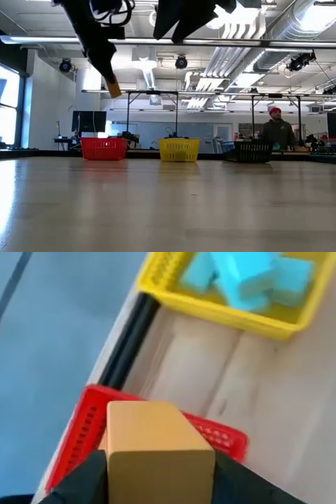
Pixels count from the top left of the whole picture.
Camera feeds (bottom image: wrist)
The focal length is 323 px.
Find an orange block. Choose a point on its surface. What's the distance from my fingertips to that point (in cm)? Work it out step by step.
Where the fingertips would meet: pixel (154, 466), depth ≈ 11.0 cm
Orange block: pixel (157, 467), depth ≈ 8.6 cm
Forward = object depth - fingertip depth = 8.6 - 11.0 = -2.4 cm
Right of the fingertips ≈ -0.1 cm
Down from the fingertips ≈ -0.4 cm
Total distance = √(forward² + right² + down²) = √((-2.4)² + (-0.1)² + (-0.4)²) = 2.4 cm
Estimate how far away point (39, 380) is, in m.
1.49
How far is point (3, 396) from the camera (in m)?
1.56
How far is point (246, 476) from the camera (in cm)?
8.3
